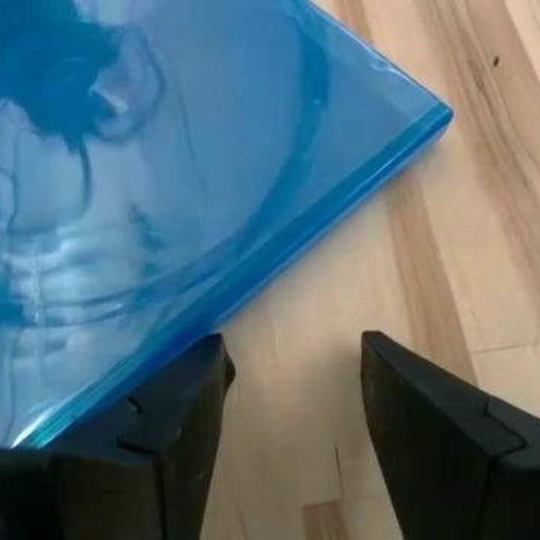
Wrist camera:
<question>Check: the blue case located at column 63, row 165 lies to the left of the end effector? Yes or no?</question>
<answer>Yes</answer>
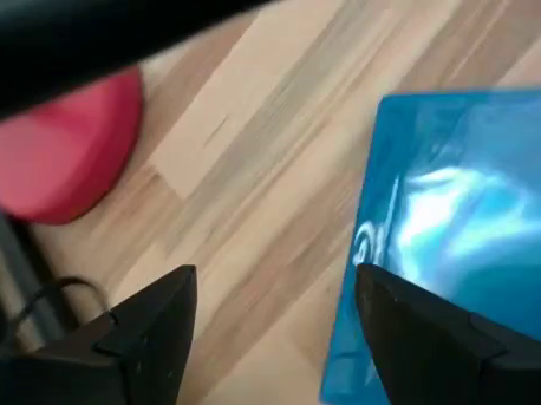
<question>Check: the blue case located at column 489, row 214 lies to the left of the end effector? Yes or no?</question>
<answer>No</answer>
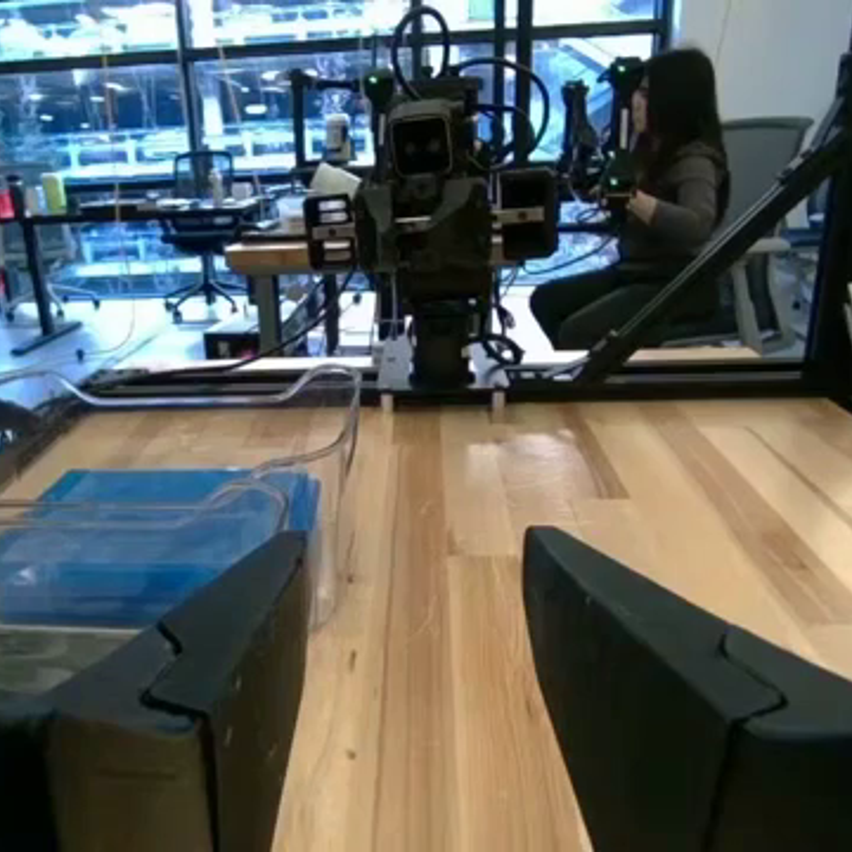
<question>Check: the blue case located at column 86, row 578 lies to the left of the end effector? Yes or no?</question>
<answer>Yes</answer>
